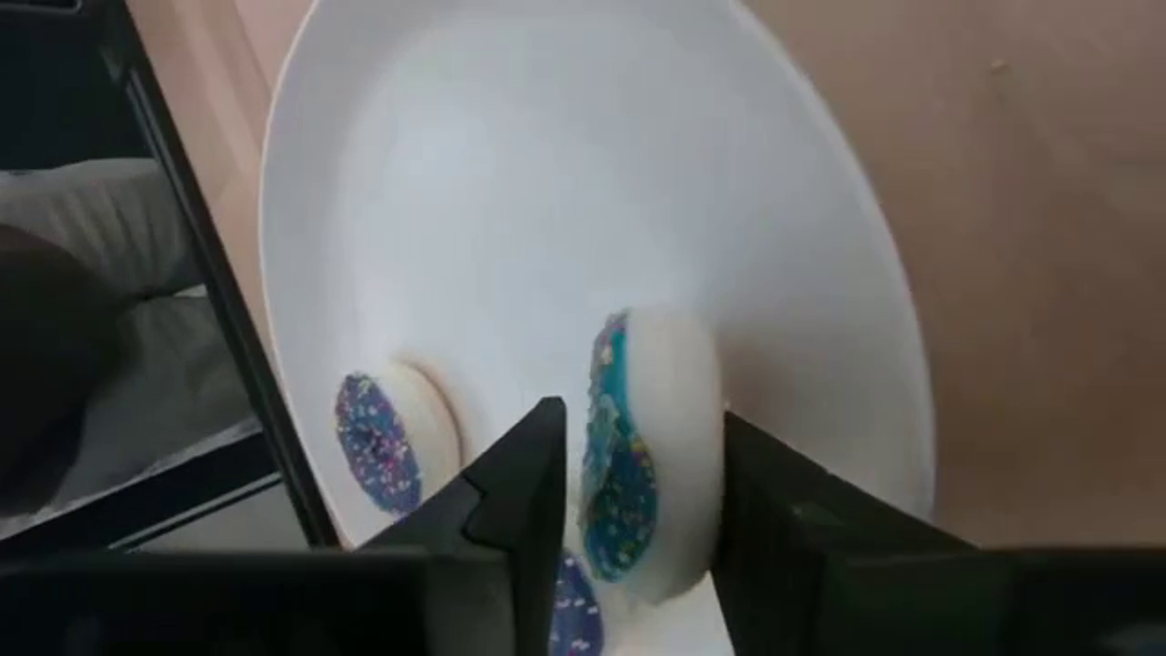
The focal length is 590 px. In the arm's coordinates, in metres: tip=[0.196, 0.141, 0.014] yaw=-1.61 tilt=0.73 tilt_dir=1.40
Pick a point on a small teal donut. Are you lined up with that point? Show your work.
Small teal donut: at (616, 518)
Where the gripper would land, going straight down: (638, 423)
Error right in the picture ≈ 0.010 m, after correcting for the viewing angle (in raw pixels, the point is left of the landing spot)
Error up in the picture ≈ -0.006 m
Picture right, in the arm's axes = (cos(yaw), sin(yaw)) = (cos(-1.61), sin(-1.61)) = (-0.039, -0.999)
Picture up, in the arm's axes = (-sin(yaw), cos(yaw)) = (0.999, -0.039)
Move = error right × picture right + error up × picture up = 0.010 × (-0.039, -0.999) + (-0.006) × (0.999, -0.039) = (-0.006, -0.010) m
Target = tip + move = (0.196, 0.141) + (-0.006, -0.010) = (0.190, 0.131) m
Length of the move = √((-0.006)² + (-0.010)²) = 0.012 m
Lined up (within 0.02 m)? 0.012 < 0.02, so yes
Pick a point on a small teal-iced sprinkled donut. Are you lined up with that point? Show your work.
Small teal-iced sprinkled donut: at (653, 456)
Where the gripper would land, going straight down: (638, 423)
Error right in the picture ≈ 0.015 m
Error up in the picture ≈ 0.006 m, after correcting for the viewing angle (in raw pixels, the point is below the landing spot)
Picture right, in the arm's axes = (cos(yaw), sin(yaw)) = (cos(-1.61), sin(-1.61)) = (-0.039, -0.999)
Picture up, in the arm's axes = (-sin(yaw), cos(yaw)) = (0.999, -0.039)
Move = error right × picture right + error up × picture up = 0.015 × (-0.039, -0.999) + 0.006 × (0.999, -0.039) = (0.005, -0.015) m
Target = tip + move = (0.196, 0.141) + (0.005, -0.015) = (0.201, 0.126) m
Length of the move = √(0.005² + (-0.015)²) = 0.016 m
Lined up (within 0.02 m)? 0.016 < 0.02, so yes
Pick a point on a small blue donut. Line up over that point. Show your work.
Small blue donut: at (370, 430)
Where the gripper would land, going straight down: (638, 423)
Error right in the picture ≈ -0.093 m
Error up in the picture ≈ -0.030 m
Picture right, in the arm's axes = (cos(yaw), sin(yaw)) = (cos(-1.61), sin(-1.61)) = (-0.039, -0.999)
Picture up, in the arm's axes = (-sin(yaw), cos(yaw)) = (0.999, -0.039)
Move = error right × picture right + error up × picture up = -0.093 × (-0.039, -0.999) + (-0.030) × (0.999, -0.039) = (-0.026, 0.094) m
Target = tip + move = (0.196, 0.141) + (-0.026, 0.094) = (0.170, 0.235) m
Length of the move = √((-0.026)² + 0.094²) = 0.098 m
Already lined up (within 0.02 m)? 0.098 ≥ 0.02, so no
